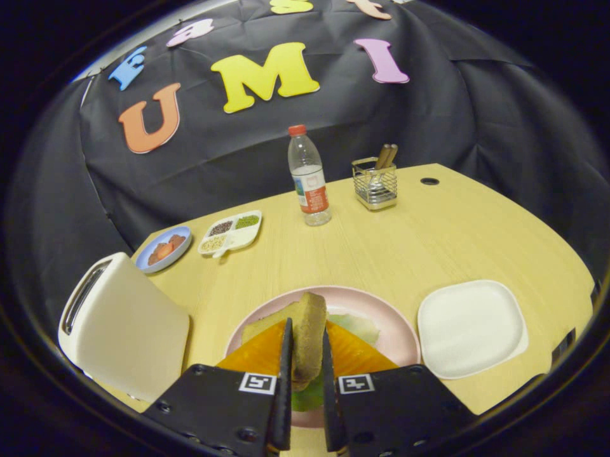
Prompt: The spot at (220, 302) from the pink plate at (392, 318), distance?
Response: approx. 25.8 cm

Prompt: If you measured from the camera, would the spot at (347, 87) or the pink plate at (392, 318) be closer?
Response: the pink plate at (392, 318)

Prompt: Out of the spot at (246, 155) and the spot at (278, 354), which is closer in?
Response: the spot at (278, 354)

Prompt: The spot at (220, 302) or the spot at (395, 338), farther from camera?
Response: the spot at (220, 302)

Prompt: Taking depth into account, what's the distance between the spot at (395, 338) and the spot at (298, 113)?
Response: approx. 76.1 cm

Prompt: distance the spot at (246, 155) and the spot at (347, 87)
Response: approx. 47.9 cm

